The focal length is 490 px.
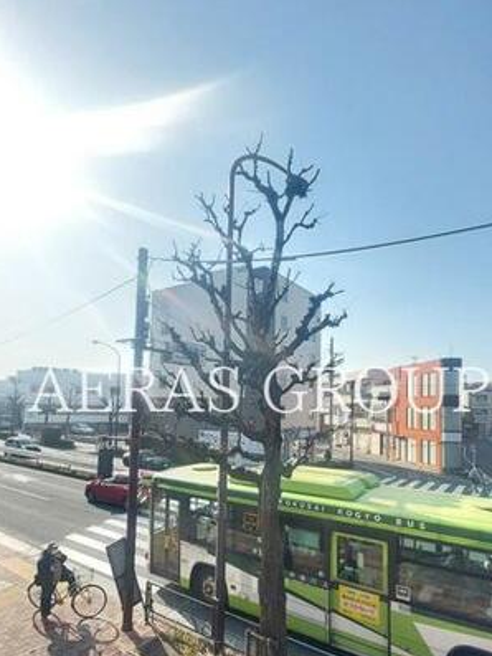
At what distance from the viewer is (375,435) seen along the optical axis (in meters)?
42.8

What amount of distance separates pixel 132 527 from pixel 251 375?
3.69 metres

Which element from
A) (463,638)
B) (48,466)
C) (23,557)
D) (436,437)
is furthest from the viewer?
(436,437)

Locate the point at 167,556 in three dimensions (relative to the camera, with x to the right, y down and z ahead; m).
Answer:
(-1.67, 4.87, 9.82)

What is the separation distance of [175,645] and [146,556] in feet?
17.9

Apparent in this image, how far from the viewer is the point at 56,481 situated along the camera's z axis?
77.4 ft

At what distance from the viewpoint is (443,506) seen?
7.03 metres

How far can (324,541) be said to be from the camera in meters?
7.45

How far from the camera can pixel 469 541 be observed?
20.0 ft

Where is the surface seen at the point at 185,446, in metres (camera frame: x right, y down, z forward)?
(-0.89, 1.79, 7.04)

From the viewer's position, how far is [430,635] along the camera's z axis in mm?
6209

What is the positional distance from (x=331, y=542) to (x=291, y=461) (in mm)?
1438

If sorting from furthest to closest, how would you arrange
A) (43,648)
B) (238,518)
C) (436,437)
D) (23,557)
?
(436,437), (23,557), (238,518), (43,648)

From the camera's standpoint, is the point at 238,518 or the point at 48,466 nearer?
the point at 238,518

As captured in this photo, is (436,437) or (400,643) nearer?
(400,643)

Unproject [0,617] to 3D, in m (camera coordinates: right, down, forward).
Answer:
(-4.42, 5.22, 8.26)

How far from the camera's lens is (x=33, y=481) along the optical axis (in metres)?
23.3

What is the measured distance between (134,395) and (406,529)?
477 cm

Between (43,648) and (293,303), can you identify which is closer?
(43,648)

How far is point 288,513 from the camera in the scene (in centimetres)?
793

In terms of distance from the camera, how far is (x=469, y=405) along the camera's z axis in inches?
1547

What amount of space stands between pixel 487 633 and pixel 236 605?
14.4 feet

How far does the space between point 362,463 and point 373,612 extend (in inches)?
1202
